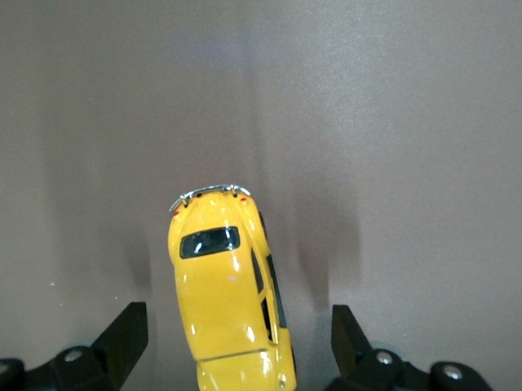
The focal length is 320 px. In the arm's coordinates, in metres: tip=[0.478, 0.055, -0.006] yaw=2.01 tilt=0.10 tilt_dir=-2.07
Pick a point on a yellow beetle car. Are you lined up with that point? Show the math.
Yellow beetle car: at (229, 294)
Going straight down, the gripper lands at: (242, 311)
Error right in the picture ~ 0.000 m
Error up in the picture ~ 0.021 m
Picture right, in the arm's axes = (cos(yaw), sin(yaw)) = (cos(2.01), sin(2.01)) = (-0.425, 0.905)
Picture up, in the arm's axes = (-sin(yaw), cos(yaw)) = (-0.905, -0.425)
Move = error right * picture right + error up * picture up = 0.000 * (-0.425, 0.905) + 0.021 * (-0.905, -0.425) = (-0.019, -0.009) m
New position = tip + move = (0.478, 0.055) + (-0.019, -0.009) = (0.459, 0.046) m
Length of the move = sqrt((-0.019)**2 + (-0.009)**2) = 0.021 m
Lined up (within 0.02 m)? 0.021 >= 0.02, so no
